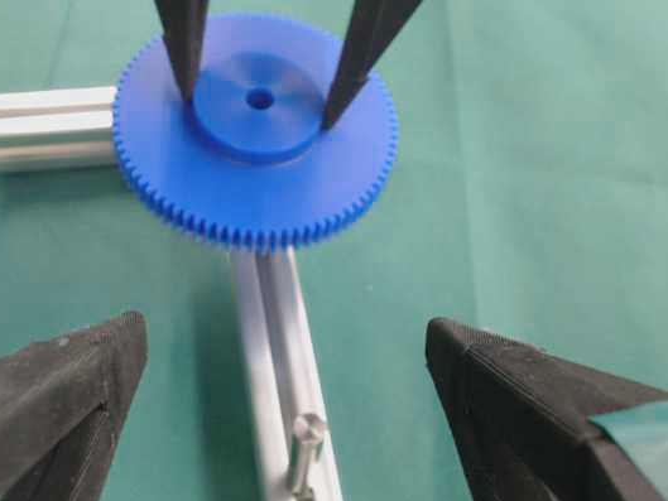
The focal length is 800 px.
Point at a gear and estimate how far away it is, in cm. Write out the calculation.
Position in the image: (236, 167)
Edge pixels: (114, 133), (397, 133)
Apparent size = 397 − 114 = 283 px
Real size ≈ 9.4 cm
Distance = focal length × real size / apparent size = 800 × 9.4 / 283 = 26.6 cm
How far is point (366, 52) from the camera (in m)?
0.235
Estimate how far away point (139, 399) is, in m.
0.311
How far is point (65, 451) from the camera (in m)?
0.139
